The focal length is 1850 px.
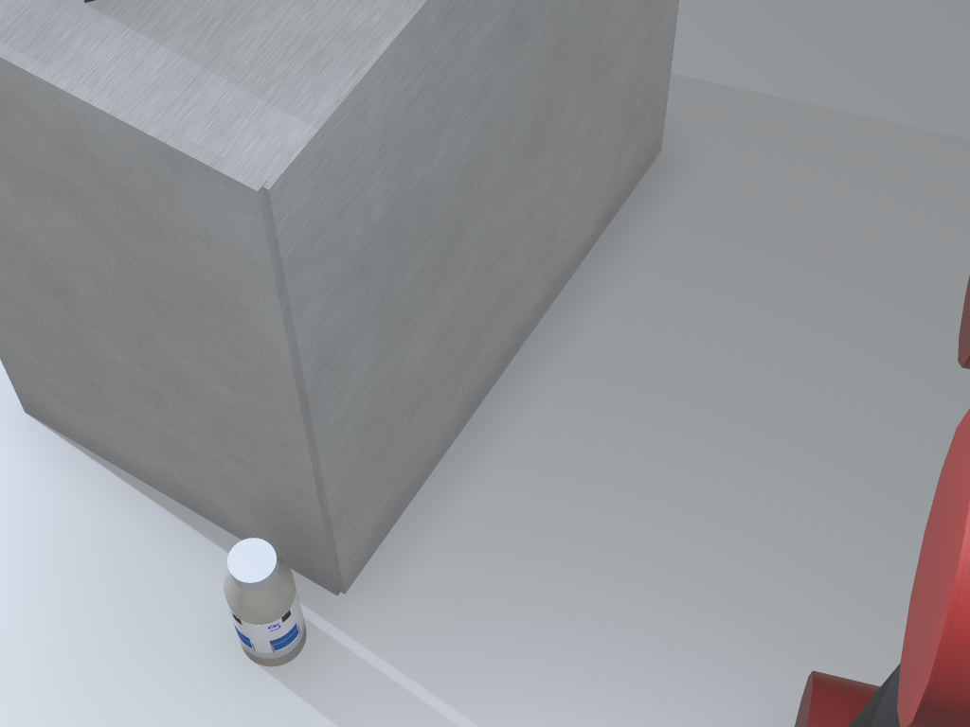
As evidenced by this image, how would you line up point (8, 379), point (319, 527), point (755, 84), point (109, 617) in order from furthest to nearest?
point (755, 84)
point (8, 379)
point (109, 617)
point (319, 527)

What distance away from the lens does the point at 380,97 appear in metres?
0.906

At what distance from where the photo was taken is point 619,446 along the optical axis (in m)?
1.296

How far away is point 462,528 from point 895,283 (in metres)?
0.375

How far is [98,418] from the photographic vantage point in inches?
48.48

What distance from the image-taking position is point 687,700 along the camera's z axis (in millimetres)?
1201

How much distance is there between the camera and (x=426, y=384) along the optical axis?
3.886ft

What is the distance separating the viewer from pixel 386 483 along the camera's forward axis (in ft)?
3.957

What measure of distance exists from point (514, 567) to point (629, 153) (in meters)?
0.320

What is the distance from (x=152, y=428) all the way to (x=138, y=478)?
0.112 meters

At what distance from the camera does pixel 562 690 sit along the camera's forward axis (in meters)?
1.205

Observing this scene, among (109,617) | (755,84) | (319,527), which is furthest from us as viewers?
(755,84)

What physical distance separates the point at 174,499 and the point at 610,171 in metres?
0.387

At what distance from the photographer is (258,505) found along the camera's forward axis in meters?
1.187

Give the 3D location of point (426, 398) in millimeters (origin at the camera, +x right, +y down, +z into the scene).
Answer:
(-38, 23, 1198)

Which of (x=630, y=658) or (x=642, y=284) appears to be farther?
(x=642, y=284)

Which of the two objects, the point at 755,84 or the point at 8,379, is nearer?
the point at 8,379

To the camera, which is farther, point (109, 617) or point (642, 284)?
point (642, 284)

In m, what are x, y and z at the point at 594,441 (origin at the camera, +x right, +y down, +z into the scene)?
(0.077, 0.055, 1.298)

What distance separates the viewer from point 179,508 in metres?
1.275

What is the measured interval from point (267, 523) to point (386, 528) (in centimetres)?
9.2

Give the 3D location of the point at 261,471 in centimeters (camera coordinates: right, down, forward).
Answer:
(-13.7, 6.7, 113.3)

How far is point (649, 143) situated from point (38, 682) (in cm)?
58.7
